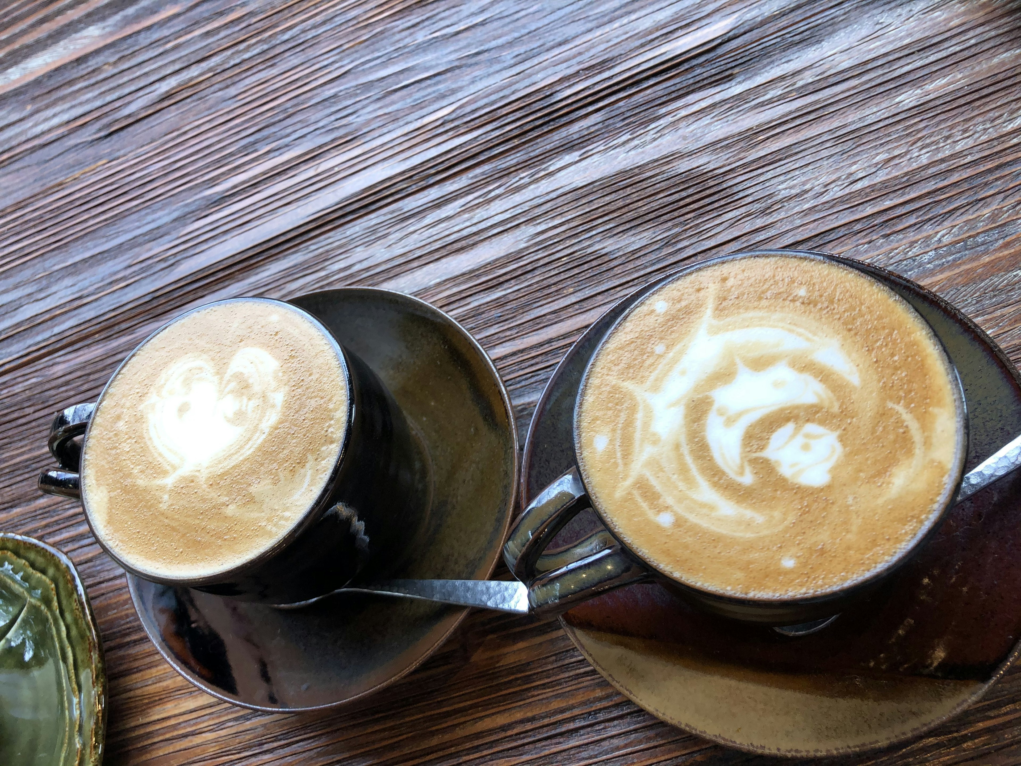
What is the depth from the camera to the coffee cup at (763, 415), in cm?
19.2
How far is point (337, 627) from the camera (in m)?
0.254
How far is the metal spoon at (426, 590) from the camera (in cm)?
23.1
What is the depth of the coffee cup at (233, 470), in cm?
23.0
